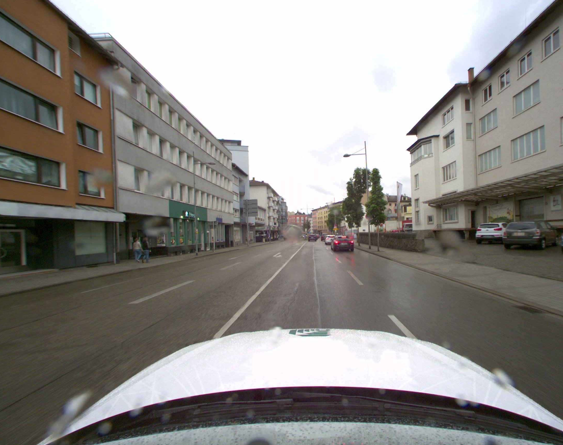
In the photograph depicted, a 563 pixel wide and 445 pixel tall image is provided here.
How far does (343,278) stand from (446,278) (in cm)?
341

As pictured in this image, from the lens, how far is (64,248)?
1431cm

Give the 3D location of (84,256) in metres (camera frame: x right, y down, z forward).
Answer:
(-11.07, 1.95, 15.44)

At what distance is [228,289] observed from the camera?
7290mm

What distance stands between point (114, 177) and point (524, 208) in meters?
34.2

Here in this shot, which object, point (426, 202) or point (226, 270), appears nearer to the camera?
point (226, 270)

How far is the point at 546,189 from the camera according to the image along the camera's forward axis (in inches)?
734

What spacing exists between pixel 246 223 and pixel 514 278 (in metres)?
43.8

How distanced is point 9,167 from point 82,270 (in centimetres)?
546

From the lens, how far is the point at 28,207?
38.8 feet

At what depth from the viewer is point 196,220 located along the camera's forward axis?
25163mm

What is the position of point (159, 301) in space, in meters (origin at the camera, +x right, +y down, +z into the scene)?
(-2.93, 1.91, 6.40)

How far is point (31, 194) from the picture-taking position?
12.3 meters

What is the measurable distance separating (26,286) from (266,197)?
62345mm

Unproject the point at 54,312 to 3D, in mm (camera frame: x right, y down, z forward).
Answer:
(-5005, 1999, 6065)

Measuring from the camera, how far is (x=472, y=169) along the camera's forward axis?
92.0 ft

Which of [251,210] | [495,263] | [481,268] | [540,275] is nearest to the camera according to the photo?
[540,275]

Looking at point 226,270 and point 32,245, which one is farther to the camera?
point 32,245

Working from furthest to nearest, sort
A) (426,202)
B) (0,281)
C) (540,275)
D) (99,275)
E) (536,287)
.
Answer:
(426,202) > (99,275) > (0,281) > (540,275) > (536,287)

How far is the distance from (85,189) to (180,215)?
9.79 m

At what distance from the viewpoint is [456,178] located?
1165 inches

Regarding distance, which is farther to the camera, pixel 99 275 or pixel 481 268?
pixel 99 275

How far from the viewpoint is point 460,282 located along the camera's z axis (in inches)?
278
